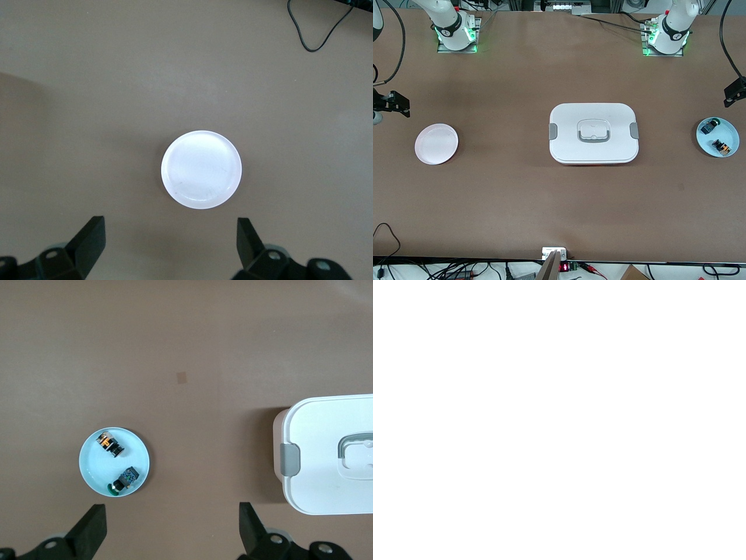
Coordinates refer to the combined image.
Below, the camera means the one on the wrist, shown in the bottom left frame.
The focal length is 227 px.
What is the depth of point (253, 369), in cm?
58.7
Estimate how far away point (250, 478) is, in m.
0.604
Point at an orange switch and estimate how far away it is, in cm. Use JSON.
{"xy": [109, 444], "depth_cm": 57.0}
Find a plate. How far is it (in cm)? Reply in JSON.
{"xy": [92, 467], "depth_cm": 61.1}
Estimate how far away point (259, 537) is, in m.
0.112
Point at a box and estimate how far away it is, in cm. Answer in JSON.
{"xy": [328, 454], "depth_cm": 44.2}
